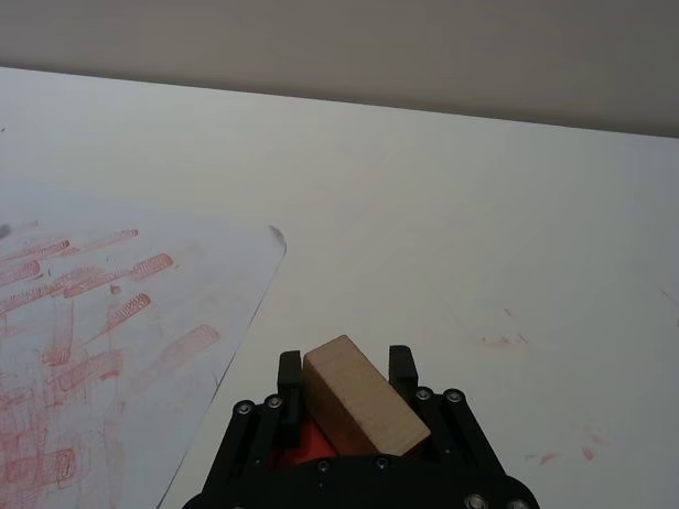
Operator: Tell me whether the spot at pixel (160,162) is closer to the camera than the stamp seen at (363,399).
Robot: no
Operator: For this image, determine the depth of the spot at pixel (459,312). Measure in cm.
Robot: 21 cm
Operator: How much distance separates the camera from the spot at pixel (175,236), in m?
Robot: 0.24 m
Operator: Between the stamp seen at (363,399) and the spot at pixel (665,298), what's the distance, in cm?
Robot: 17 cm
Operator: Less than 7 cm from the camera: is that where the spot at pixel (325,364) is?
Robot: no
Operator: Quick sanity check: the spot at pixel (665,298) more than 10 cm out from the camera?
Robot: yes
